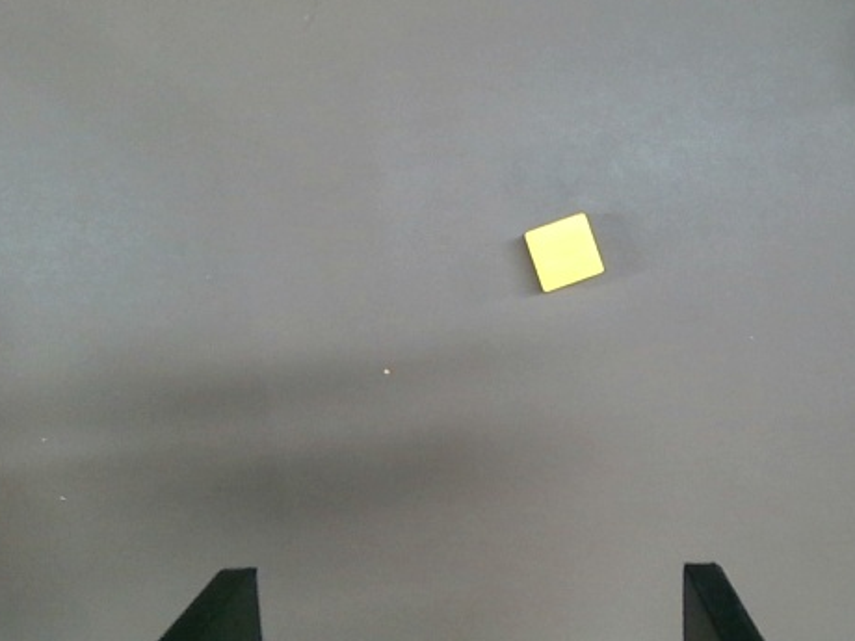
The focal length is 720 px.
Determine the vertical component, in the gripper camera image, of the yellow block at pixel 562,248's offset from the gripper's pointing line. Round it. up by 7cm
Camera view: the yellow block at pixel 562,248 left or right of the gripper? right
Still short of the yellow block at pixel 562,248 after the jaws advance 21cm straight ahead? yes
